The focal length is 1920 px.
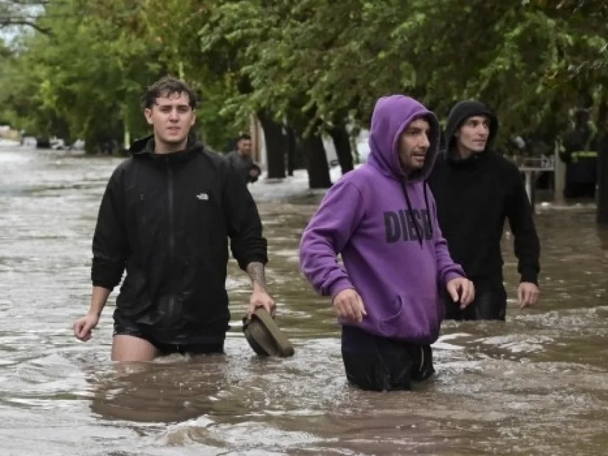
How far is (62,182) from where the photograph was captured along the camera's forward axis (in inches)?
2100

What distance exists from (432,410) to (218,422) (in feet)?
3.20

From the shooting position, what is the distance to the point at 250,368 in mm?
10231

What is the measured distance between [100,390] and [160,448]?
1.89m

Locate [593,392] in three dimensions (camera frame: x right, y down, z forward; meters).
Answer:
(1.44, 0.82, 9.54)

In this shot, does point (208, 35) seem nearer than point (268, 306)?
No

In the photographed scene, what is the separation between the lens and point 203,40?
30.3m

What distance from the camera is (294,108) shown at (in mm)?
35004

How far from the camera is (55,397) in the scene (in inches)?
381

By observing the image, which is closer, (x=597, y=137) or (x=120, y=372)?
(x=120, y=372)

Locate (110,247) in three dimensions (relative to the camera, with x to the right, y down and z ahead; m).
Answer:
(-0.96, 0.10, 9.54)

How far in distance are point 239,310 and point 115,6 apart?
83.9 feet

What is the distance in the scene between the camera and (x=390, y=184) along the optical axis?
858cm

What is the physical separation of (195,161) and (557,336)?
144 inches

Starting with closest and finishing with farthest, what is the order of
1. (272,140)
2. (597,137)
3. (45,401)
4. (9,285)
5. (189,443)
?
(189,443)
(45,401)
(9,285)
(597,137)
(272,140)

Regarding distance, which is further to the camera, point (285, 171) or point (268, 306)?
point (285, 171)

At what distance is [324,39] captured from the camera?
916 inches

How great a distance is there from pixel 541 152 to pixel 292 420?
2652cm

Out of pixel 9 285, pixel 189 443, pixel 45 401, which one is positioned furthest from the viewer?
pixel 9 285

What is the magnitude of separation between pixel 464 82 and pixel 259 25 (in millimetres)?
5560

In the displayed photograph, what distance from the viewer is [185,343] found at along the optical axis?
376 inches

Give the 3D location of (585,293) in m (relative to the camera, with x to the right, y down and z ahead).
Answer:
(2.37, 0.55, 16.10)

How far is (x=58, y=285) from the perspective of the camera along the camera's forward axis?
17277mm
